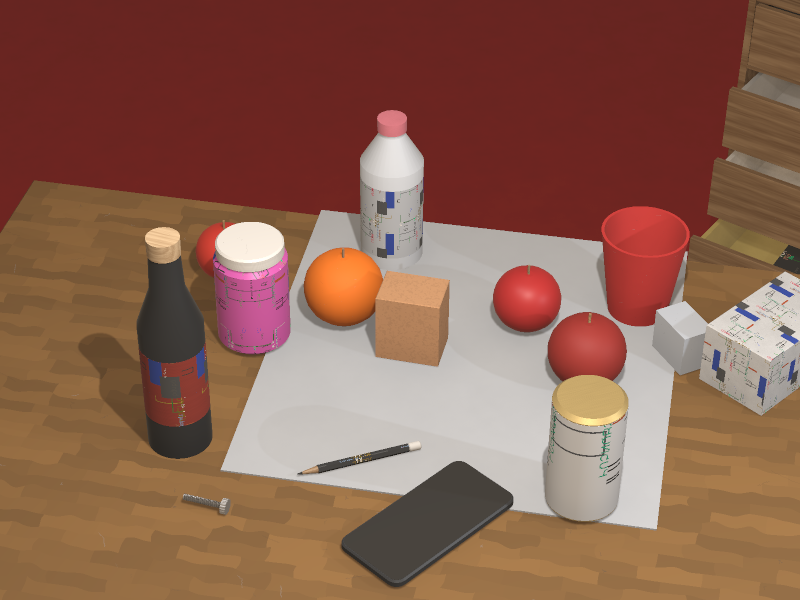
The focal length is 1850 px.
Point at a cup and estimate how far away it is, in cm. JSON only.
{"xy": [640, 274], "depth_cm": 180.8}
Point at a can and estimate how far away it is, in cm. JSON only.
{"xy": [586, 447], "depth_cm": 158.1}
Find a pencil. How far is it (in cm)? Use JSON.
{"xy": [363, 458], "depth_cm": 169.5}
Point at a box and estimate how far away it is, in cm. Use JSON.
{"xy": [756, 346], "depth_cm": 173.2}
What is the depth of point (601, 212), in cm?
362.6
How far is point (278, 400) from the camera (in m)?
1.768
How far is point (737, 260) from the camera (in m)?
3.099
